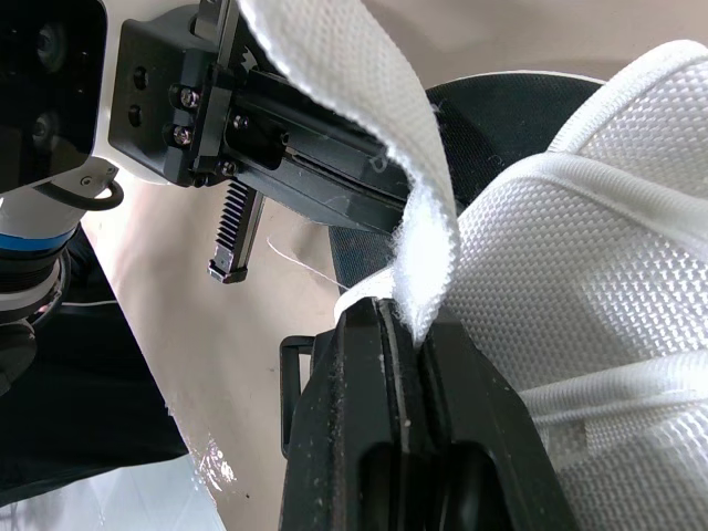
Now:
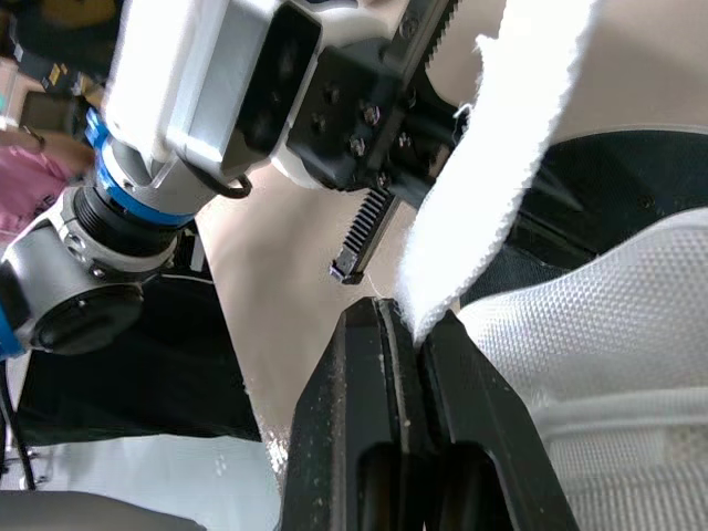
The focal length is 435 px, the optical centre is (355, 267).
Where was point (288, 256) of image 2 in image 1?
[187, 261]
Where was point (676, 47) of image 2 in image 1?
out of view
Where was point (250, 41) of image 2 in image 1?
out of view
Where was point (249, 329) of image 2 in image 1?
[162, 346]
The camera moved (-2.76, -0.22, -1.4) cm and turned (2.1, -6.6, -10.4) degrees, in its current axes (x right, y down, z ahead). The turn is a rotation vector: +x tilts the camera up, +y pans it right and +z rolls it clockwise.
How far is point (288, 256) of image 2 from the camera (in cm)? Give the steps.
In image 1: (187, 261)
Lens distortion: small
Without the rotation = (187, 261) rotated by (-2.1, 6.6, 10.4) degrees = (244, 252)
Disparity in x = 244 - 288 = -44 px
Pixels from centre = 244 - 355 = -111 px
Depth = (focal length * move right - pixels from centre * move ahead) / disparity = (435 * (-2.76) - (-111) * (-1.4)) / (-44) = (-1200.6 - 155.4) / (-44) = -1356 / (-44) = 30.8 cm
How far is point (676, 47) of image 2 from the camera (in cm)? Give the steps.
In image 1: out of view, so can't triangulate
Depth by eye ≈ 15.8 cm
